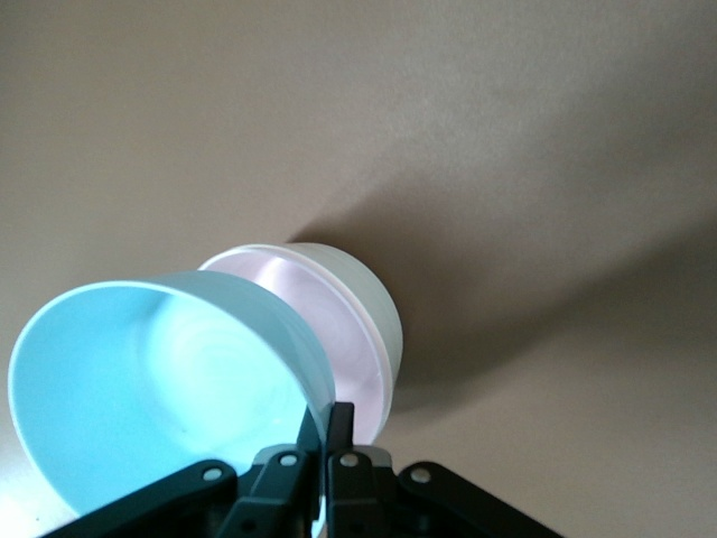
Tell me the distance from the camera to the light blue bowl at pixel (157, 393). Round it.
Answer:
19 cm
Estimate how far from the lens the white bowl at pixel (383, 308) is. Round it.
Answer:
22 cm
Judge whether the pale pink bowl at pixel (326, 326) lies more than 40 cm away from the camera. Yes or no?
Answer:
no
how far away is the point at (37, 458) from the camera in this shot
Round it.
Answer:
15 cm
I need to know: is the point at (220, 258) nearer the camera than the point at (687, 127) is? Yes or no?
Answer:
no
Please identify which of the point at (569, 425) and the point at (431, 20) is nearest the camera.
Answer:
the point at (431, 20)
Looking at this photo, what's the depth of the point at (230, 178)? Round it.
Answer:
25 cm
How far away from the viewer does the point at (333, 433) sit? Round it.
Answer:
13 cm
